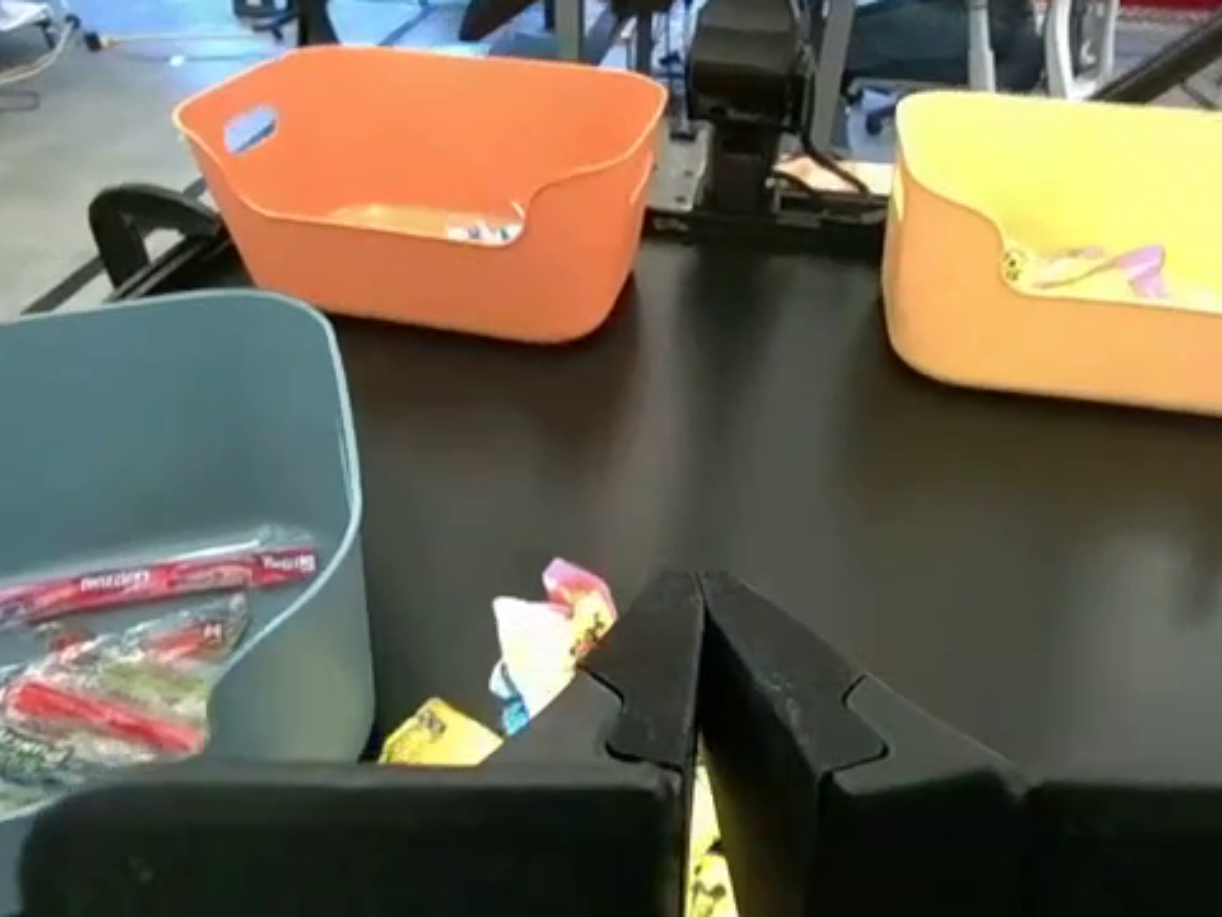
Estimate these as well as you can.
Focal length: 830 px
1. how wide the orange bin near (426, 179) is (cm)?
Roughly 26.3 cm
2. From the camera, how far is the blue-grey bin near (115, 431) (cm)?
Roughly 34.3 cm
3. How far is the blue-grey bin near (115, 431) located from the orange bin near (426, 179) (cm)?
Roughly 35.5 cm
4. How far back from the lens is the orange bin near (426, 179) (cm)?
Roughly 62.6 cm
